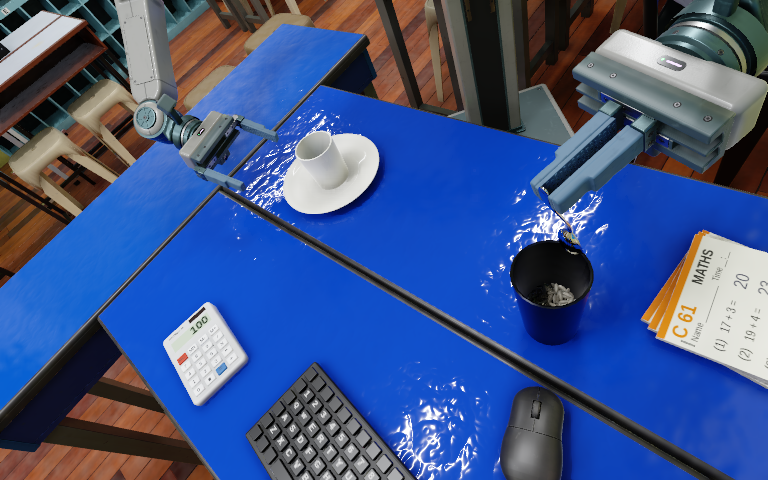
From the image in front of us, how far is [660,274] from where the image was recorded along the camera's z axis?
0.509 m

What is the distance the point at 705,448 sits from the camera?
407 millimetres

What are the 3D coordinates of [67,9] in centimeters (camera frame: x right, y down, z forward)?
(-237.5, -173.0, 307.0)

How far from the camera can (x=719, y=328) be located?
44.3 cm

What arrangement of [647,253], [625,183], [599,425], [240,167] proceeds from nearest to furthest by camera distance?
[599,425]
[647,253]
[625,183]
[240,167]

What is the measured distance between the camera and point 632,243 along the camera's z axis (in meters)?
0.541

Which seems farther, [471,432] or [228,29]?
[228,29]

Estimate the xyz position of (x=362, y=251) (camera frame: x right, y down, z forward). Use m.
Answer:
(-0.036, 0.019, 0.679)

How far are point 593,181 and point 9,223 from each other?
11.712ft

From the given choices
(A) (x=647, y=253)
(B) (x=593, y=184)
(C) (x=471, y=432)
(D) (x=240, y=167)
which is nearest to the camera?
(B) (x=593, y=184)

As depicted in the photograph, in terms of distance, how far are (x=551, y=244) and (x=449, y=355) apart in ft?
0.659

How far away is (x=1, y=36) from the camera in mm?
2964

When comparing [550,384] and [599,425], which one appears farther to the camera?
[550,384]

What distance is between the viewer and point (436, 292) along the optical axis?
59.5 centimetres

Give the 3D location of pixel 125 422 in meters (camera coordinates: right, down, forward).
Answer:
(-0.987, 0.696, 1.561)

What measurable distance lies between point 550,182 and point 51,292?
1.045 metres

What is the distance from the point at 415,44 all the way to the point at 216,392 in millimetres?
2184

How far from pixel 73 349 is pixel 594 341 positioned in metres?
0.920

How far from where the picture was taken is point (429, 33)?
169.3cm

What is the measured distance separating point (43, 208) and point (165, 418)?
1.443m

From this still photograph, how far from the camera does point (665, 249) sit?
0.523 m

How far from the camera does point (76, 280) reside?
2.912ft

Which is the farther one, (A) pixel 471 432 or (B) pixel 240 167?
(B) pixel 240 167
